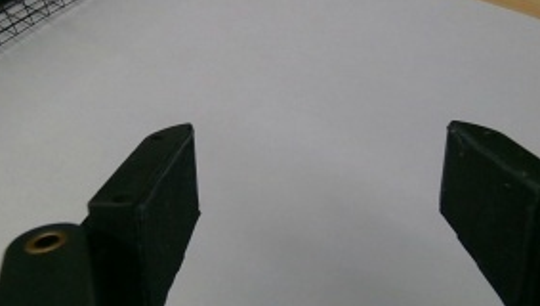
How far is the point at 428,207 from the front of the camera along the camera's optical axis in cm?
21.9

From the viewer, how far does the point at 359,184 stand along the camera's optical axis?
22.7 centimetres

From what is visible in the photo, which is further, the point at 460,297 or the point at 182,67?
the point at 182,67

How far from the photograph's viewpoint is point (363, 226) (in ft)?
0.70

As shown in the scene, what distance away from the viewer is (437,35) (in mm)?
290

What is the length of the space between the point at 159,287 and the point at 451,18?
300 millimetres

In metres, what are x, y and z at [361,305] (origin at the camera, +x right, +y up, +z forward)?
(0.042, -0.069, 0.193)

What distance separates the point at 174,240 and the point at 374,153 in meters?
0.17

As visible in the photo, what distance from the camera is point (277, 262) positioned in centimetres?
20.5

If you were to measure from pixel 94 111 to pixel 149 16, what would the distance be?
0.09 meters

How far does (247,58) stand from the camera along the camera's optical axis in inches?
11.07

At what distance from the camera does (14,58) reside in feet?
0.94

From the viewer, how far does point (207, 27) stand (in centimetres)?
29.9

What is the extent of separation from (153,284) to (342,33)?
0.26m

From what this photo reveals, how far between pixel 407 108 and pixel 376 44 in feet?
0.19

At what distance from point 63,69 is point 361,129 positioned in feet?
0.66

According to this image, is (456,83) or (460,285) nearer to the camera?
(460,285)

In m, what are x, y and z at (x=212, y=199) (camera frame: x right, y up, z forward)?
(-0.030, -0.024, 0.223)

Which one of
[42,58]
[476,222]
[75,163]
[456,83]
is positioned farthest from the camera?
[42,58]

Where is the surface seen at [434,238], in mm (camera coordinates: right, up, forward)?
(83, -43, 210)

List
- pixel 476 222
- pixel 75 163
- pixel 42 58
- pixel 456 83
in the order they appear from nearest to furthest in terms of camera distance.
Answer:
1. pixel 476 222
2. pixel 75 163
3. pixel 456 83
4. pixel 42 58

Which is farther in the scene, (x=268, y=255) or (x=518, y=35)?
(x=518, y=35)

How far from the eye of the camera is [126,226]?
67 mm
